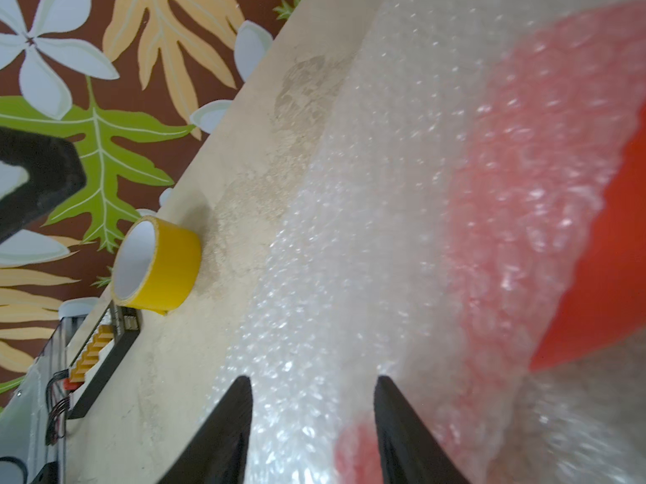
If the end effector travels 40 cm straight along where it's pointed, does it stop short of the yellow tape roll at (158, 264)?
No.
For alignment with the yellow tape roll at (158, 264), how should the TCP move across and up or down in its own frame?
You'd move 14.9 cm left and 6.1 cm down.
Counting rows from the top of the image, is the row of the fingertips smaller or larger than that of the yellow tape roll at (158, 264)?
The row number is larger for the fingertips.
